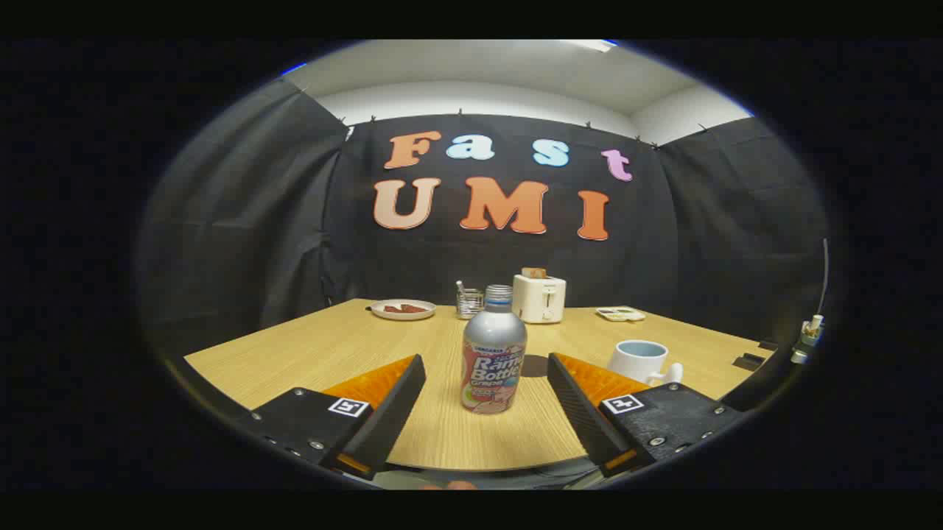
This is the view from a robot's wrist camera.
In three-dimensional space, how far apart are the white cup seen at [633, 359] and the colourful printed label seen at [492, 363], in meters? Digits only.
0.142
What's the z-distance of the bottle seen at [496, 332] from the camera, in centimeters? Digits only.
19.8
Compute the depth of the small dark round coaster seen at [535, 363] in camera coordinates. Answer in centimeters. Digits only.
35.5
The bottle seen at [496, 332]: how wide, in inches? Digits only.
2.1
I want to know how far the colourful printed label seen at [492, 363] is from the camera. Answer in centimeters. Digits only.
19.6
